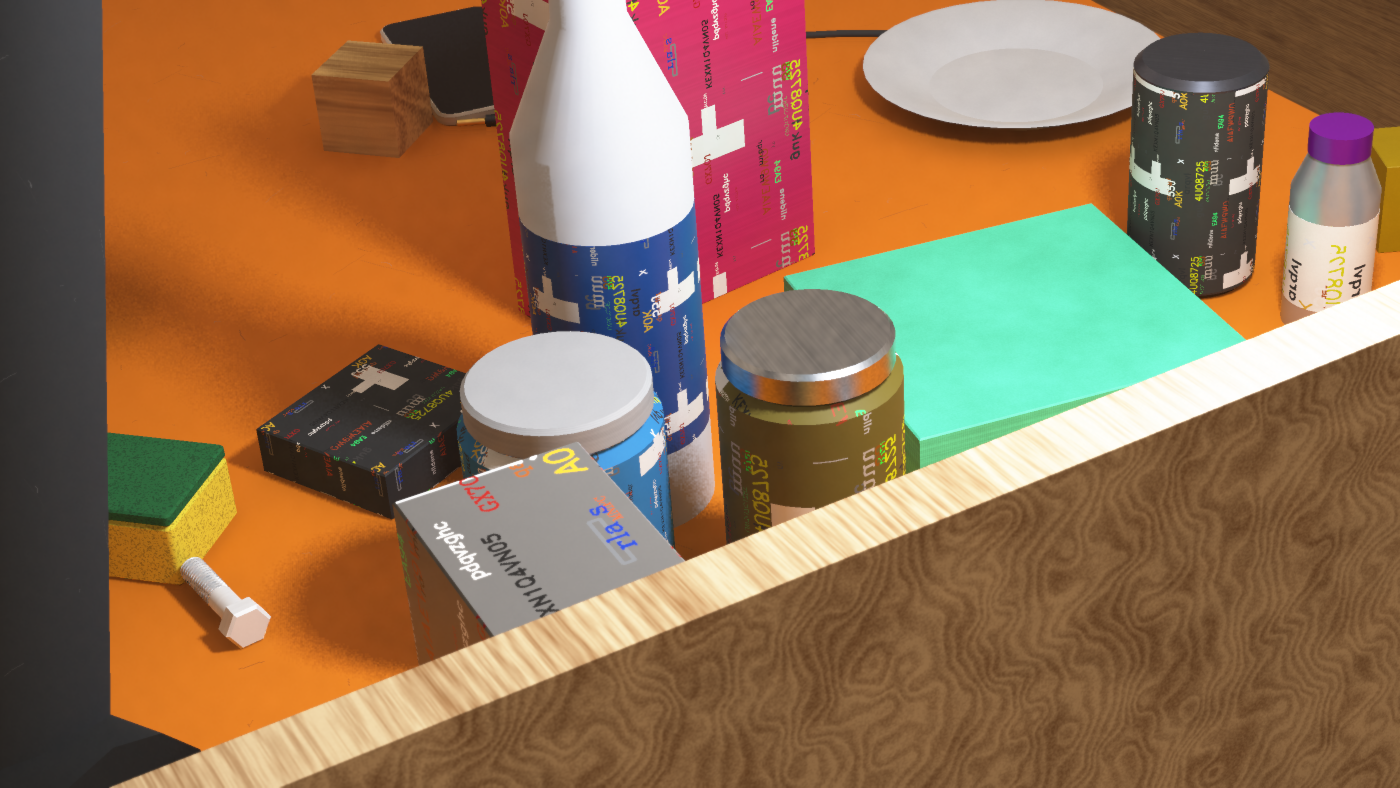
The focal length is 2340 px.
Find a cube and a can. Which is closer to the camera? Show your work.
Cube: at (372, 98), depth ≈ 137.8 cm
Can: at (1198, 157), depth ≈ 115.2 cm
Compare the depths: 115.2 < 137.8
Closer: can
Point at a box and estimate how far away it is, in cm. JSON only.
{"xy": [370, 431], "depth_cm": 109.6}
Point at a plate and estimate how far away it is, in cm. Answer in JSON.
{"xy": [1009, 63], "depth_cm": 144.4}
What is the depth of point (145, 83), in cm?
151.1
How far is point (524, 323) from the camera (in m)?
1.221
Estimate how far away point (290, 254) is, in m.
1.302
